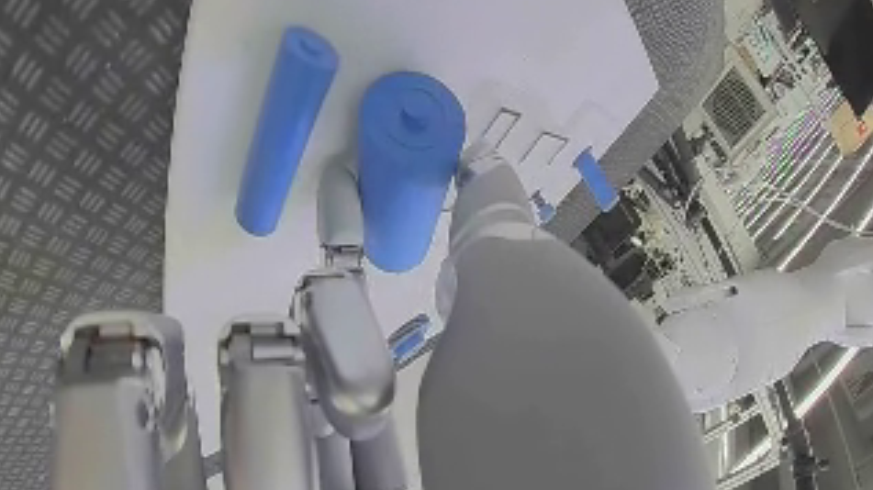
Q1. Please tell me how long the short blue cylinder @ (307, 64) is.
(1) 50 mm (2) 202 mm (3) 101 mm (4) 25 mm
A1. 1

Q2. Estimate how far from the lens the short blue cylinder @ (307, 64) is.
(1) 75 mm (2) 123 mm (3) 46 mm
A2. 1

